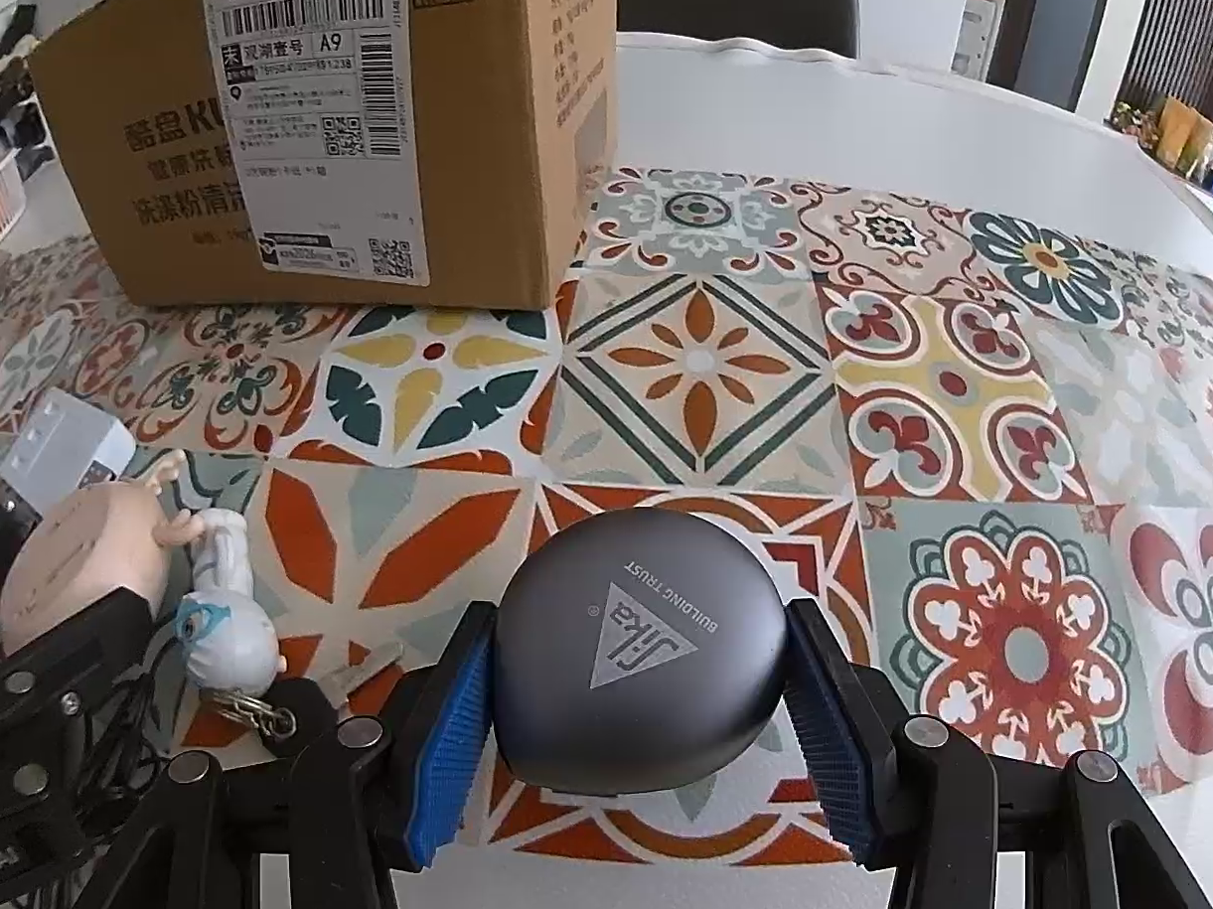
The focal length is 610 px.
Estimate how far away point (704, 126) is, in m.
0.328
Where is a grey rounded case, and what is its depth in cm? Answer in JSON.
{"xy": [643, 658], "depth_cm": 9.7}
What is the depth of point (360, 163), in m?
0.159
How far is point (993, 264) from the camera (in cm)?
24.7
